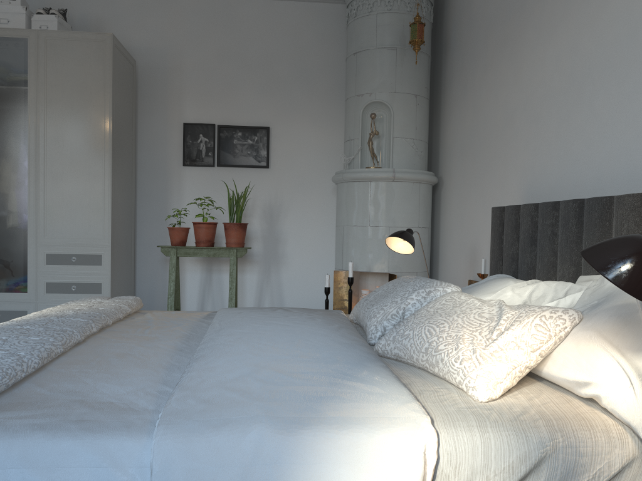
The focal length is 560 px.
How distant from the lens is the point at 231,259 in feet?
13.1

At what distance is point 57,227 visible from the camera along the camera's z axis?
12.1 feet

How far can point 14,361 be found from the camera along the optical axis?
129cm

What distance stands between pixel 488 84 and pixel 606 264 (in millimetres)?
2524

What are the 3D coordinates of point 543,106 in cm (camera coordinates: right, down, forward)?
(103, -66, 256)

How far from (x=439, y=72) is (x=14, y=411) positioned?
3.84 m

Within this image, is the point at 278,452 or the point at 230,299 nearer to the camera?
the point at 278,452

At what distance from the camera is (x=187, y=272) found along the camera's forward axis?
4485mm

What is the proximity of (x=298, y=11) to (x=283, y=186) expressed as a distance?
1409 mm

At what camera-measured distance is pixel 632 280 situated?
0.95 metres

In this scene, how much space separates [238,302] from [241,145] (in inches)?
49.9

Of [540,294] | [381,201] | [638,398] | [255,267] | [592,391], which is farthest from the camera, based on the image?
[255,267]

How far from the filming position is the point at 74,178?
3671 millimetres

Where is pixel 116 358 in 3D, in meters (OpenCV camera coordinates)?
(-0.55, 0.29, 1.51)

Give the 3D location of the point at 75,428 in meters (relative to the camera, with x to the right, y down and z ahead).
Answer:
(-0.47, 0.34, 1.07)

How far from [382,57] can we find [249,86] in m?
1.18

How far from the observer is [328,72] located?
4.51m

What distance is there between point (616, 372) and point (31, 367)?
4.40ft

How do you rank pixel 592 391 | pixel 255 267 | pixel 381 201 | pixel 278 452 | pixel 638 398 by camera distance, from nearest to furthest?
pixel 278 452 < pixel 638 398 < pixel 592 391 < pixel 381 201 < pixel 255 267

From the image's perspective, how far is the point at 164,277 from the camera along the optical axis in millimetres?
4473

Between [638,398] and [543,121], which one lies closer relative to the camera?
[638,398]

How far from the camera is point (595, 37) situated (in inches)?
84.7

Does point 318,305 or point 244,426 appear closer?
point 244,426
